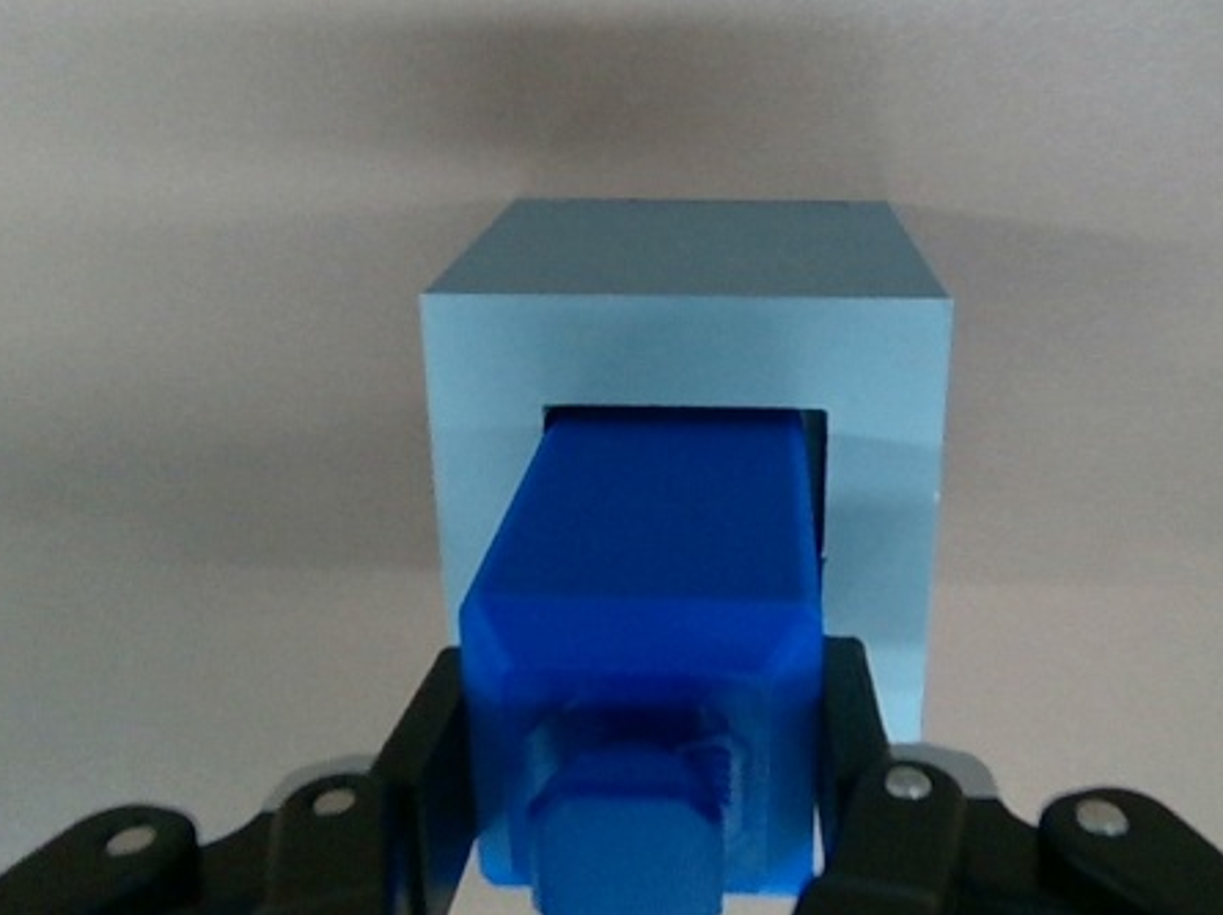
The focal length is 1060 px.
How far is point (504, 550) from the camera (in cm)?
14.5
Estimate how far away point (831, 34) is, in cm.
23.9
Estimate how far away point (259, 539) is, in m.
0.278
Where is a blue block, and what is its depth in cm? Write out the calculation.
Pixel: (641, 611)
Edges: (465, 673), (820, 673)
Apparent span = 820 - 465 = 355 px
Actual span ≈ 4.5 cm
Depth = focal length * actual span / apparent span = 1060 * 4.5 / 355 = 13.4 cm
